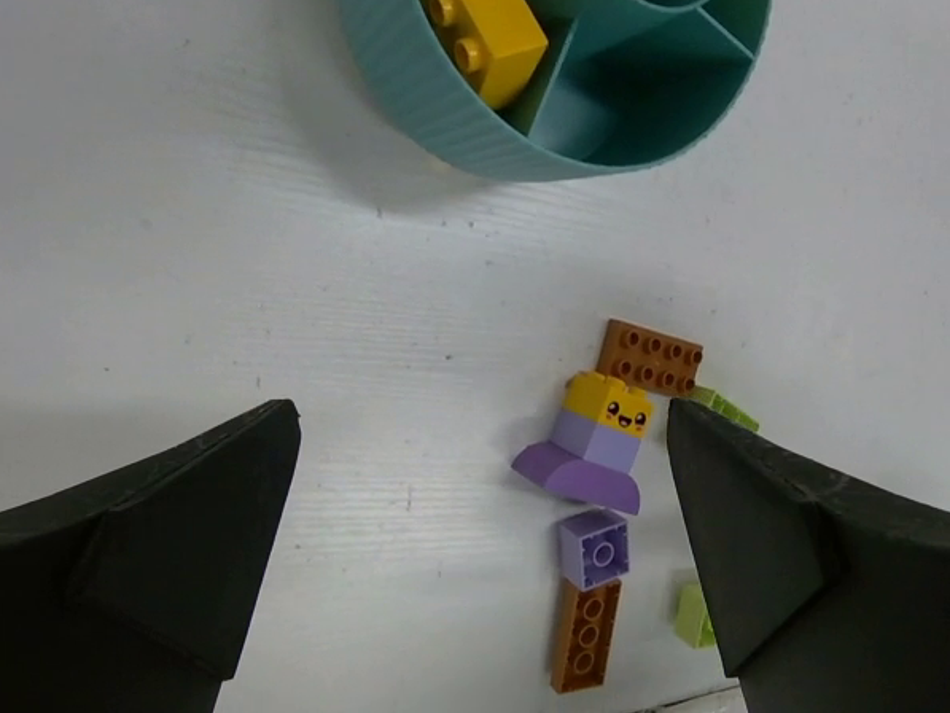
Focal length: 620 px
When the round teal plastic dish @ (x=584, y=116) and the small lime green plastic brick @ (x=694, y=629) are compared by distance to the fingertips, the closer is the round teal plastic dish.
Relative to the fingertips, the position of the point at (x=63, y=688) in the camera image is lower.
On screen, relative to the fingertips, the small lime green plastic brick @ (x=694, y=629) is lower.
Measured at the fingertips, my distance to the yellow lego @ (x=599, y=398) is 0.167 metres.
